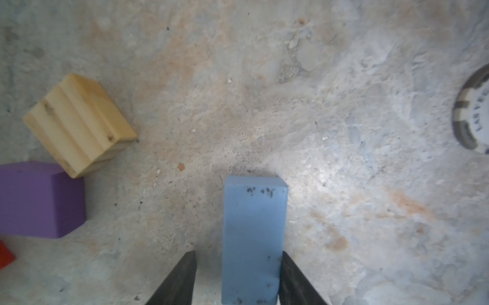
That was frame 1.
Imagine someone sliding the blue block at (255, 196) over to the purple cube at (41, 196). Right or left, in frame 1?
left
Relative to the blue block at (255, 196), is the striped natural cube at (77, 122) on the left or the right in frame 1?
left
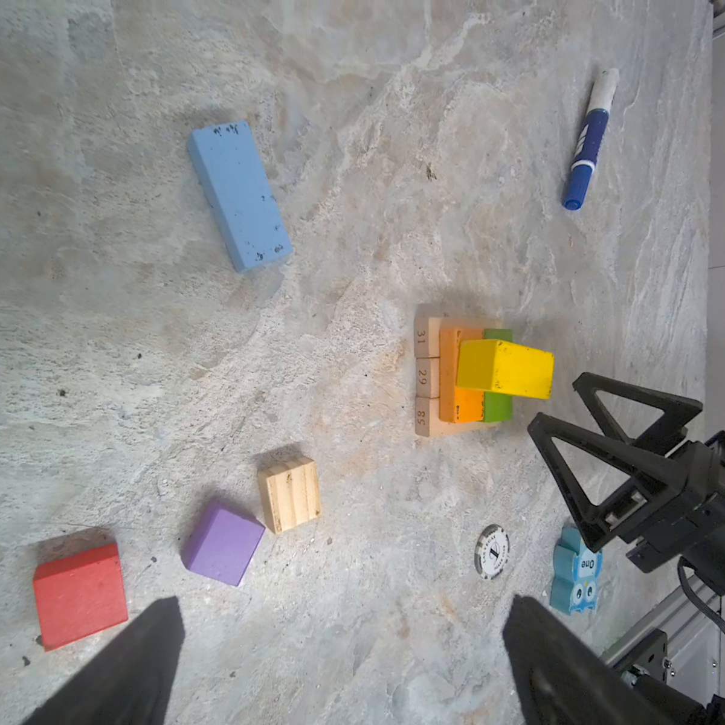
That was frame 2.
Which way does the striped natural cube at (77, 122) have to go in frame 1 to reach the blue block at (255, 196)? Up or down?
down
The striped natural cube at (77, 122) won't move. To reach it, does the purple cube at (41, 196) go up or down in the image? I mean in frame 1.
up
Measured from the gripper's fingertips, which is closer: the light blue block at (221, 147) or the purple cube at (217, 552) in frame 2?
purple cube
